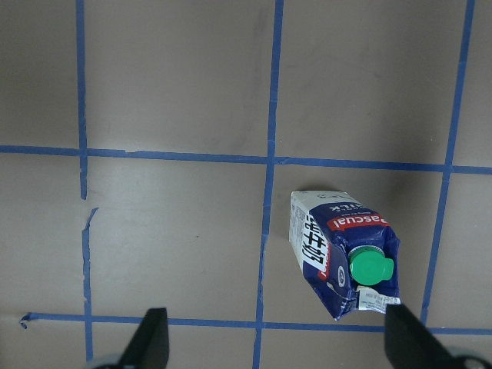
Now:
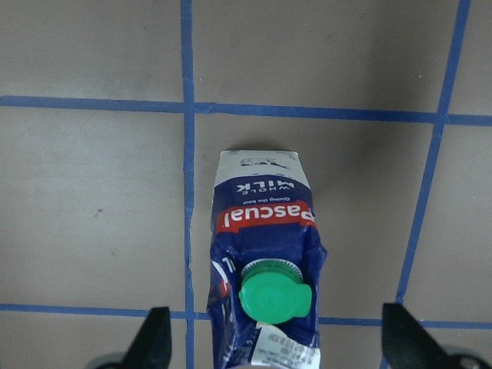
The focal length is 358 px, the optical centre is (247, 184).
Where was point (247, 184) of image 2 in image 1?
[336, 206]
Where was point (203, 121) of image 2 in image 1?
[280, 169]
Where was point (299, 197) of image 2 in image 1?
[375, 212]
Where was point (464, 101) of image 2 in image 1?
[463, 156]
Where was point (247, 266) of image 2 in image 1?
[352, 250]
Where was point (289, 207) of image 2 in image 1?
[372, 217]
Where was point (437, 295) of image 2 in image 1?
[454, 306]
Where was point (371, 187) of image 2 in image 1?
[400, 219]
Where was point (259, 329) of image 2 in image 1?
[358, 291]
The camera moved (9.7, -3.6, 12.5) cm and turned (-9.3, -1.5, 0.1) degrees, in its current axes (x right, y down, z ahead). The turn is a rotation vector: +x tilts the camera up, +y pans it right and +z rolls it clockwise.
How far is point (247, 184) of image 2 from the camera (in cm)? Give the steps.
In image 1: (336, 206)
Lens distortion: small
With the camera's turn undone = (336, 206) rotated by (9.3, 1.5, -0.1) degrees = (346, 148)
Disparity in x = 346 - 247 = 99 px
Pixels from centre = 346 - 247 = 99 px
Depth = (focal length * move right - pixels from centre * move ahead) / disparity = (358 * 9.7 - 99 * 12.5) / 99 = (3472.6 - 1237.5) / 99 = 2235.1 / 99 = 22.6 cm
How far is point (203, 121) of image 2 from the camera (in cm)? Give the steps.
In image 1: (280, 169)
Lens distortion: small
With the camera's turn undone = (280, 169) rotated by (9.3, 1.5, -0.1) degrees = (290, 110)
Disparity in x = 290 - 203 = 87 px
Pixels from centre = 290 - 247 = 43 px
Depth = (focal length * move right - pixels from centre * move ahead) / disparity = (358 * 9.7 - 43 * 12.5) / 87 = (3472.6 - 537.5) / 87 = 2935.1 / 87 = 33.7 cm
